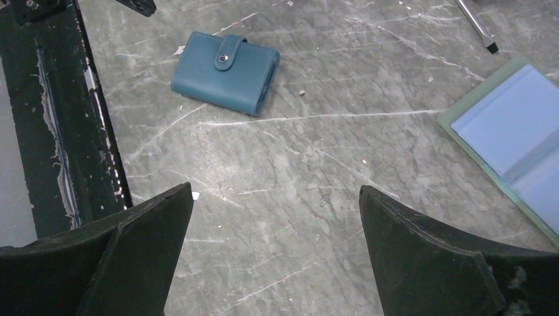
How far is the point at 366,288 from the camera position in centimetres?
26.5

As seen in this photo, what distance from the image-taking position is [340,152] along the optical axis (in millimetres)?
291

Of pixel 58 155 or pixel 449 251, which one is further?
pixel 58 155

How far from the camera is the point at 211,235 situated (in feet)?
0.981

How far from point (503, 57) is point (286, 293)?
31.6cm

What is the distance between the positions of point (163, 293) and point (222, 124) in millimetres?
223

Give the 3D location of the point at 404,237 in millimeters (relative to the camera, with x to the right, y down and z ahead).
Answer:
(39, 26, 93)

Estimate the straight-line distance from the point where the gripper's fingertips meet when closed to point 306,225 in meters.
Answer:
0.147

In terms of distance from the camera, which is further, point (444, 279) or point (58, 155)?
point (58, 155)

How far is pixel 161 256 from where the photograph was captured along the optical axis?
4.45 inches

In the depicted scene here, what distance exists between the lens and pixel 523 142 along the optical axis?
255 mm

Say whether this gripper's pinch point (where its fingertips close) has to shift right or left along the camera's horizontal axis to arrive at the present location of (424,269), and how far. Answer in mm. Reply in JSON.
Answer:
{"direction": "right", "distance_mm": 45}

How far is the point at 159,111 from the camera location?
0.336 meters

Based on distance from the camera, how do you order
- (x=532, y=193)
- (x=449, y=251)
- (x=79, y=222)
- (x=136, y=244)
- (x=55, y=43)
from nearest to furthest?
(x=449, y=251), (x=136, y=244), (x=532, y=193), (x=79, y=222), (x=55, y=43)

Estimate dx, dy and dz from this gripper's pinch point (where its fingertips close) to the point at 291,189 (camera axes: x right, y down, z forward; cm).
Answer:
(1.2, 1.5, 14.4)

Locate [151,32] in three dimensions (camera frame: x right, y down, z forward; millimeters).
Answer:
(-167, -156, 357)

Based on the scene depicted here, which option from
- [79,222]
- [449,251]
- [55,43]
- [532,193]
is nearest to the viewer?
[449,251]

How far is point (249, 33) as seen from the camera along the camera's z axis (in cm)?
33.3

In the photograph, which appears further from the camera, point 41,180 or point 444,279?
point 41,180

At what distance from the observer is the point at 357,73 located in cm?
30.2

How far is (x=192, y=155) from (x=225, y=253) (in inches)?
4.39

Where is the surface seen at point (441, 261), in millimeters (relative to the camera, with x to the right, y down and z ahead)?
(39, 26, 71)

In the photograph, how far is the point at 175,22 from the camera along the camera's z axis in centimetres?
35.4

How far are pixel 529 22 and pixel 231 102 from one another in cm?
31.0

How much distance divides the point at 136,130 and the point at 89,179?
8.0 cm

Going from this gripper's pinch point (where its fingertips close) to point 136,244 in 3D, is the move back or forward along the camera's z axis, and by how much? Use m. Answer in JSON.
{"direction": "back", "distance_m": 0.054}

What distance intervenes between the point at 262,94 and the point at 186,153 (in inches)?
4.25
